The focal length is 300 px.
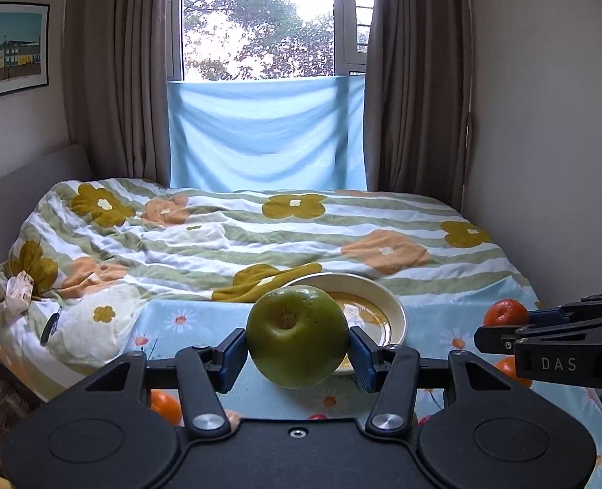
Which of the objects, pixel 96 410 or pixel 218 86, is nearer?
pixel 96 410

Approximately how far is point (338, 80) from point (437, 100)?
0.537m

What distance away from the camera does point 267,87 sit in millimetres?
1489

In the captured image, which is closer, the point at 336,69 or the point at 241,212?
the point at 241,212

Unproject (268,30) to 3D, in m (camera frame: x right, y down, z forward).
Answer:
(-0.176, -1.185, 1.360)

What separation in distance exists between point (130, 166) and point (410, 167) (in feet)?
5.091

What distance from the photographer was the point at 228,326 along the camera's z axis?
43.6 centimetres

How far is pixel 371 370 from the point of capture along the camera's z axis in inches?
4.00

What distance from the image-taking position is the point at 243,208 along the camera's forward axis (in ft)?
4.105

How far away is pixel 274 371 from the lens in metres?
0.127

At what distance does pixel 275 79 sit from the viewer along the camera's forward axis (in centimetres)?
147.9

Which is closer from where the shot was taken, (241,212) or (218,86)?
(241,212)

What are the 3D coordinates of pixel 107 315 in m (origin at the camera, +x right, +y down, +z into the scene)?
(-0.523, 0.184, 0.682)

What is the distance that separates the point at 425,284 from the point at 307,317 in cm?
77.2

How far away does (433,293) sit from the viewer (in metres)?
0.771

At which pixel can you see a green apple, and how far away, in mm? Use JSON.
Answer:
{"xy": [298, 336], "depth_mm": 124}

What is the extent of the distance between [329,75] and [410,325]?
1.507 m

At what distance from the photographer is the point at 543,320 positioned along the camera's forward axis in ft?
0.519
